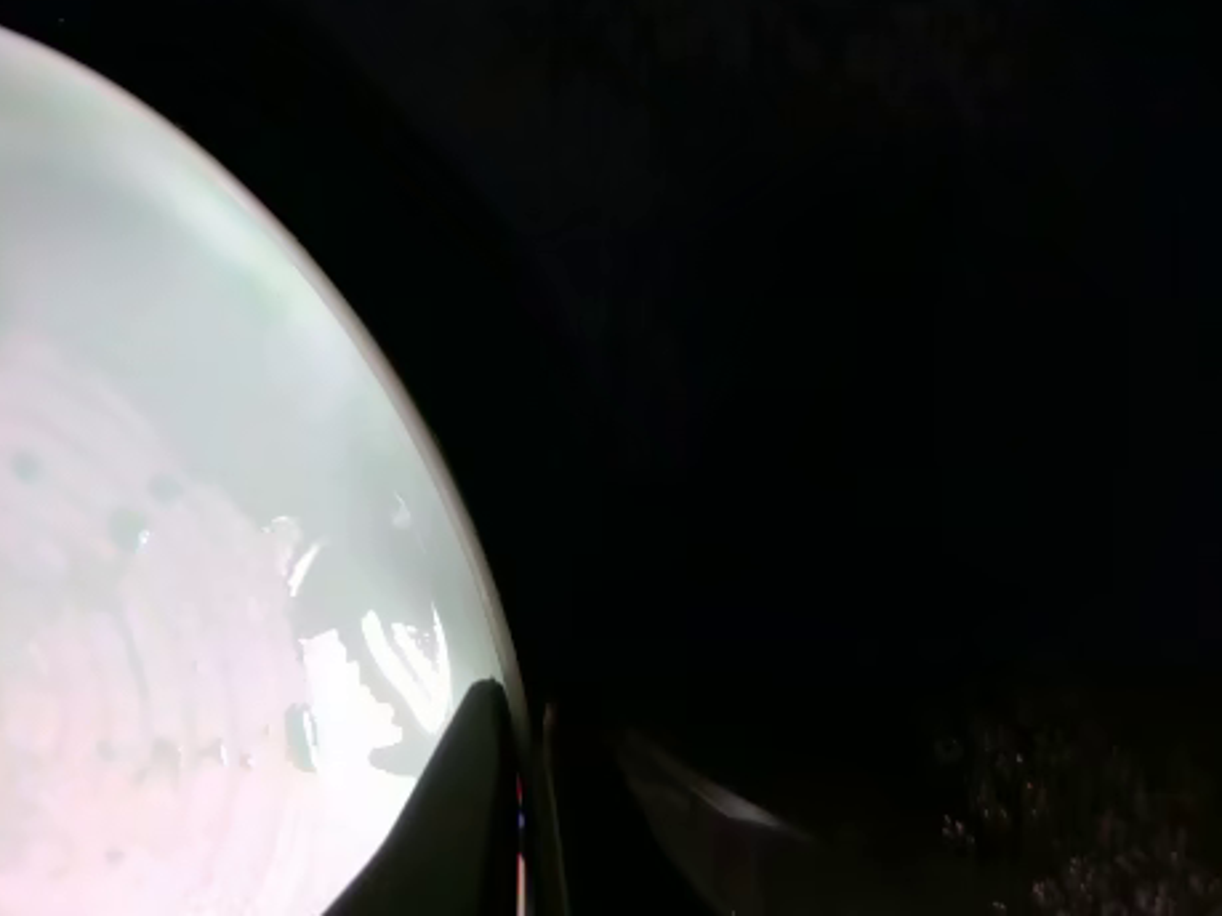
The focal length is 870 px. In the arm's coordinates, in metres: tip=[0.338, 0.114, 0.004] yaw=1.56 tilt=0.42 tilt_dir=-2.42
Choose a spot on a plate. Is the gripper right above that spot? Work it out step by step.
Plate: pixel (65, 438)
Where the gripper would land: (537, 702)
Gap right in the image ≈ -0.070 m
Gap up in the image ≈ 0.029 m
Image right, in the arm's axes = (cos(yaw), sin(yaw)) = (cos(1.56), sin(1.56)) = (0.011, 1.000)
Image up, in the arm's axes = (-sin(yaw), cos(yaw)) = (-1.000, 0.011)
Move = gap right * image right + gap up * image up = -0.070 * (0.011, 1.000) + 0.029 * (-1.000, 0.011) = (-0.030, -0.070) m
New position = tip + move = (0.338, 0.114) + (-0.030, -0.070) = (0.308, 0.044) m
Length of the move = sqrt((-0.030)^2 + (-0.070)^2) = 0.076 m
Lined up (within 0.02 m)? 0.076 >= 0.02, so no
